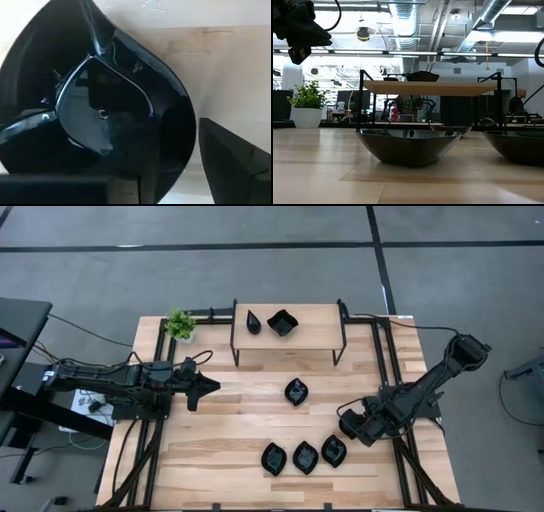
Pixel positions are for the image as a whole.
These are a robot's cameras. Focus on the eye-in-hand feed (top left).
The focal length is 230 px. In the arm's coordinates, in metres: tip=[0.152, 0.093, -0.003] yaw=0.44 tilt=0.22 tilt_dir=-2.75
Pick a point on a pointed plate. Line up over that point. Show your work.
Pointed plate: at (72, 100)
Spot straight below the gripper: (179, 125)
Error right in the image ≈ -0.040 m
Error up in the image ≈ 0.018 m
Image right, in the arm's axes = (cos(yaw), sin(yaw)) = (cos(0.44), sin(0.44)) = (0.905, 0.426)
Image up, in the arm's axes = (-sin(yaw), cos(yaw)) = (-0.426, 0.905)
Move = error right × image right + error up × image up = -0.040 × (0.905, 0.426) + 0.018 × (-0.426, 0.905) = (-0.044, -0.001) m
Goal = tip + move = (0.152, 0.093) + (-0.044, -0.001) = (0.108, 0.092) m
Length of the move = √((-0.044)² + (-0.001)²) = 0.044 m
Lined up to begin with (within 0.02 m)? 0.044 ≥ 0.02, so no
